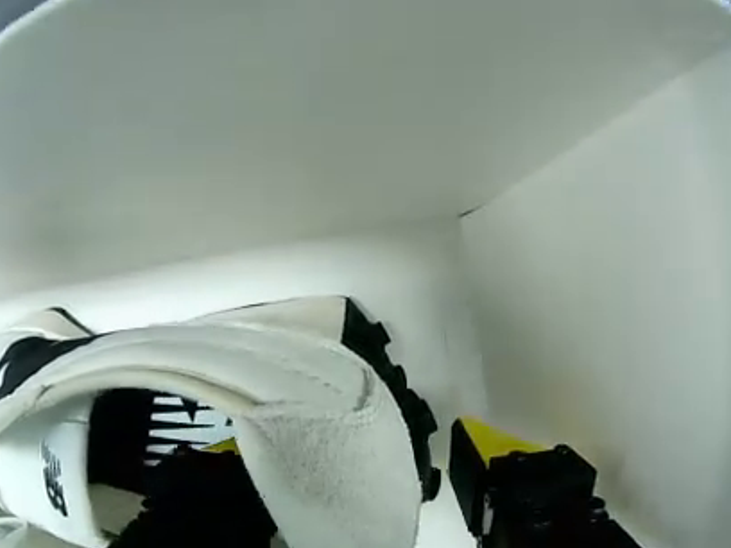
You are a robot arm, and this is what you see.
How far does point (190, 443) lie from the point of view of this shot? Answer in a sentence.
Answer: Its depth is about 11.3 centimeters.
Is point (187, 436) at a shallower depth than point (185, 265)?
Answer: yep
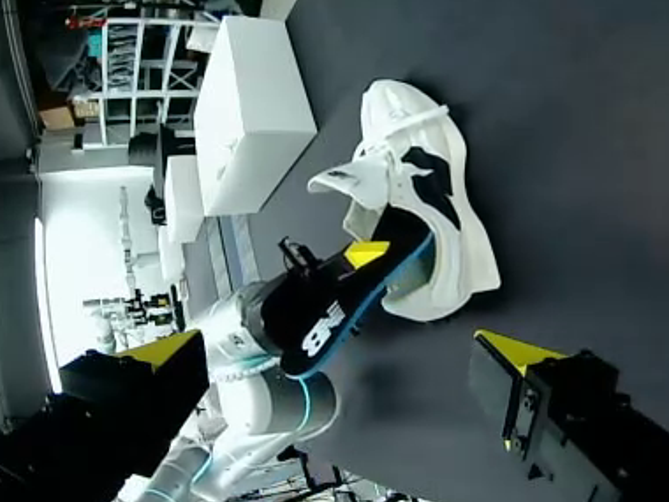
How far does point (654, 249) lie from the point of view of this shot? Answer in a sentence.
Answer: Its depth is about 21.8 centimeters.
Is point (155, 131) at a shallower depth than point (627, 268)?
Answer: nope
